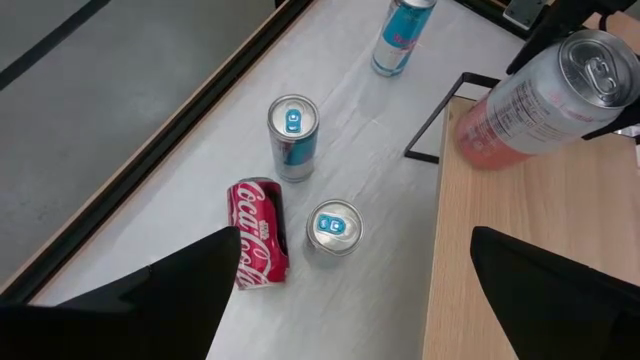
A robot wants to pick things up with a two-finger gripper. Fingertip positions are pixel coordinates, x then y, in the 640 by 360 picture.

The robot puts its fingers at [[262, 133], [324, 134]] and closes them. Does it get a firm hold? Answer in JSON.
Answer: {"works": true}

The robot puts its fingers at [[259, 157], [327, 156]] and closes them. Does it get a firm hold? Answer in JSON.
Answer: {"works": false, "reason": "slips"}

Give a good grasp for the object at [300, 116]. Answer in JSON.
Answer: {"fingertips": [[259, 131], [326, 131]]}

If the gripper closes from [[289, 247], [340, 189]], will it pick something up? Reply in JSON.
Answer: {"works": true}

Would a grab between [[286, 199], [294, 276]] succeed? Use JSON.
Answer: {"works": false, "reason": "slips"}

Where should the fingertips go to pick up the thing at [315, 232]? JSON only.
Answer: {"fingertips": [[301, 211], [362, 254]]}

